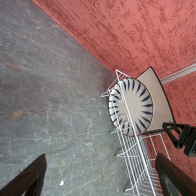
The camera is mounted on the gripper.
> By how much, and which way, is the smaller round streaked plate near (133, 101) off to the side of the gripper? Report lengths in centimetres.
right by 12.2
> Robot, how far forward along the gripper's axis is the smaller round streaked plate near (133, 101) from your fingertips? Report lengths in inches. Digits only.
11.3
